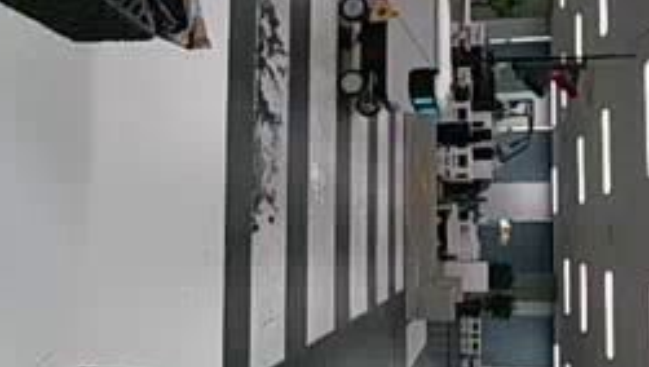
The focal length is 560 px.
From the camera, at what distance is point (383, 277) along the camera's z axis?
16.921ft

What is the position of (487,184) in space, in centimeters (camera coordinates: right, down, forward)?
(301.1, 2.6, 1017.5)

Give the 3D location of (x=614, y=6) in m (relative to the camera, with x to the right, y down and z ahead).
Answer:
(3.889, -2.383, 7.313)

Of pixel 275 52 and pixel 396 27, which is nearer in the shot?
pixel 275 52

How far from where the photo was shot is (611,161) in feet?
24.89

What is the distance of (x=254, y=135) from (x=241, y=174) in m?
0.21

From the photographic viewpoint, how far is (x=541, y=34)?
470.23 inches

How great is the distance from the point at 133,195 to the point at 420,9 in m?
3.53

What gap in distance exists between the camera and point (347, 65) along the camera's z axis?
4.01m

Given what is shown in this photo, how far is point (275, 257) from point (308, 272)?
20.04 inches

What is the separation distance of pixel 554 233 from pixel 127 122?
41.733ft

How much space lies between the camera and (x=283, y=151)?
275.5 cm

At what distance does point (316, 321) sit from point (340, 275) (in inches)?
21.99

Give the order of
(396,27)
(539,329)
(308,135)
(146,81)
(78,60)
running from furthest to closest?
(539,329) → (396,27) → (308,135) → (146,81) → (78,60)

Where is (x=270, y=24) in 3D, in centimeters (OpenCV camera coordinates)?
(-24.5, -73.2, 263.8)

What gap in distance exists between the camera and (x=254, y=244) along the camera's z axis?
2422 mm

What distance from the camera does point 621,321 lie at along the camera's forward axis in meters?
6.98

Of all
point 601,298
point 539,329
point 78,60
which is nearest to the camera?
point 78,60

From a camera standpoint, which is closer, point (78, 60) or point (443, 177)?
point (78, 60)

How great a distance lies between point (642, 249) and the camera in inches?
239.73

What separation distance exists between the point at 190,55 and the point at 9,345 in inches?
10.69

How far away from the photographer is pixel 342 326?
3.76 metres

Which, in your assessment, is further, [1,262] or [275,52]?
[275,52]
